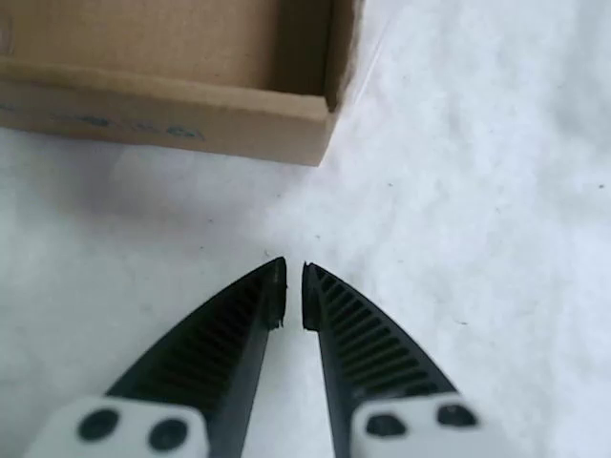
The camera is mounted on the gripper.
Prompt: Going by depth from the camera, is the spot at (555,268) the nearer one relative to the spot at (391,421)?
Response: No.

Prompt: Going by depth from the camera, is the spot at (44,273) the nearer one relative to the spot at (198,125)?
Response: No.

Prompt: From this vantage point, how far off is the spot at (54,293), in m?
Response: 0.160m.

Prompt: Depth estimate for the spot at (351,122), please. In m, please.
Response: 0.166m.

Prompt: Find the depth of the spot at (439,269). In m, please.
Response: 0.164m.

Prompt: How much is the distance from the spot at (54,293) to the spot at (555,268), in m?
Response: 0.188m.

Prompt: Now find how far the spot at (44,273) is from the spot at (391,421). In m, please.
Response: 0.142m.

